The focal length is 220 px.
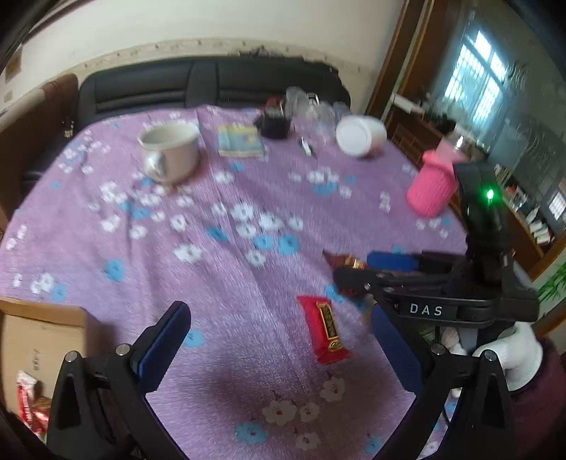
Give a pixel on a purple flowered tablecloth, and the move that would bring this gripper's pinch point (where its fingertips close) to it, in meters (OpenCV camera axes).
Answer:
(230, 248), offset (-0.050, -0.026, 0.086)

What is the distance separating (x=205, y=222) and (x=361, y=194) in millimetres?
245

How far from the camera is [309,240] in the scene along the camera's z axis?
0.245 m

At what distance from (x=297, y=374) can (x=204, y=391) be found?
77 mm

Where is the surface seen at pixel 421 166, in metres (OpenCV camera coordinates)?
(0.724, -0.377, 0.906)

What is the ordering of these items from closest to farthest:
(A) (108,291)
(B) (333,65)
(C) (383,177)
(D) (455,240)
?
1. (A) (108,291)
2. (D) (455,240)
3. (C) (383,177)
4. (B) (333,65)

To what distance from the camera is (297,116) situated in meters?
0.464

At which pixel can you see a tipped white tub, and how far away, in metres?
[361, 136], 0.376 metres

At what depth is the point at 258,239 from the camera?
0.230 m

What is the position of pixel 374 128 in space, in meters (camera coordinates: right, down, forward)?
(0.194, -0.227, 0.377)

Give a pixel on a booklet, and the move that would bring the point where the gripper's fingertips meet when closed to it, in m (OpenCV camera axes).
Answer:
(241, 142), offset (-0.070, -0.207, 0.224)

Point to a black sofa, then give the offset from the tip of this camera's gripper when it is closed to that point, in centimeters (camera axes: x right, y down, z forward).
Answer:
(212, 81), offset (-38.1, -92.0, 81.8)

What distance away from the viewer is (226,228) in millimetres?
230

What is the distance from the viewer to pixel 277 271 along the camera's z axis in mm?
212

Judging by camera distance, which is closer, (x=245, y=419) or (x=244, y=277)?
(x=245, y=419)

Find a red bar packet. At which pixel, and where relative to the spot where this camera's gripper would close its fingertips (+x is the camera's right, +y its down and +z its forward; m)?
(325,327), offset (0.038, 0.039, 0.039)

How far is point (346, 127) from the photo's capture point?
0.387 meters

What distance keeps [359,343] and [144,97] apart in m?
1.434

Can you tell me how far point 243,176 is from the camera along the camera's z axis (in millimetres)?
299

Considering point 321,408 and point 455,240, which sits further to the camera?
point 455,240

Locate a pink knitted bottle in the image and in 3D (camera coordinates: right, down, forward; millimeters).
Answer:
(432,188), at (260, -88, 301)

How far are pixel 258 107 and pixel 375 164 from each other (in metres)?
0.983

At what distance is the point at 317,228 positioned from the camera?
0.262 m
